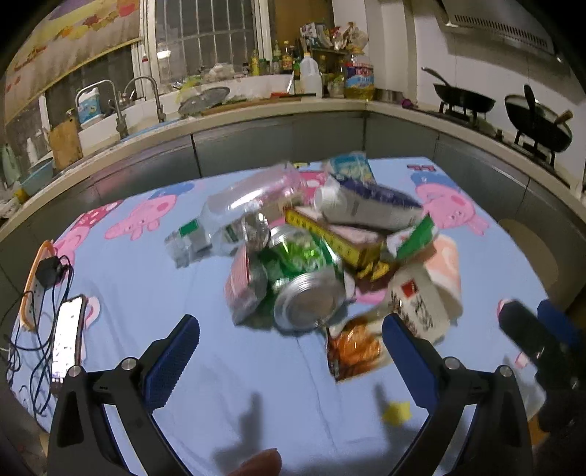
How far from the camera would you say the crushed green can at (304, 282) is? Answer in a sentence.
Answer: The crushed green can at (304, 282) has a depth from the camera of 18.4cm.
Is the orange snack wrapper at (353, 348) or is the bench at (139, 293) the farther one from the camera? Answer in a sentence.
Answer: Comparing the orange snack wrapper at (353, 348) with the bench at (139, 293), the object at greater depth is the bench.
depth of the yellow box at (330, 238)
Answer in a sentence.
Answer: Relative to the camera, the yellow box at (330, 238) sits at a depth of 24.1cm.
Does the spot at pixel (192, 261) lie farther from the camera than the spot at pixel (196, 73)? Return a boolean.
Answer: false
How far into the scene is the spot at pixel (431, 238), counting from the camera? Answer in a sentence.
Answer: From the look of it, the spot at pixel (431, 238) is 18.8cm from the camera.
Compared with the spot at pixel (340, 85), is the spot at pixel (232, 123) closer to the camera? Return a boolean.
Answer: true
